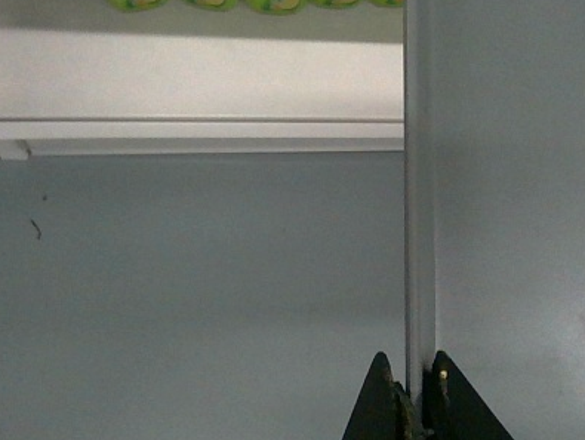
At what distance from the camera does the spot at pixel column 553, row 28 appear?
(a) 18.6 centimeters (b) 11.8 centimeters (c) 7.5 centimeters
b
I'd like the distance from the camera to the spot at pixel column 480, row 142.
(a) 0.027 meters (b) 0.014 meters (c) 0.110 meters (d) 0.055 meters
c
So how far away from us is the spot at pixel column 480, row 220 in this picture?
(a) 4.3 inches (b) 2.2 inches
a
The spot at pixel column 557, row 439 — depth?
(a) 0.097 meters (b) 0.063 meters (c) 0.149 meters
a
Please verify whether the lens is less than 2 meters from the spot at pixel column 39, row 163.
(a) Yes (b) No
a
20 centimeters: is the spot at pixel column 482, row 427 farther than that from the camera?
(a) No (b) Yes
a
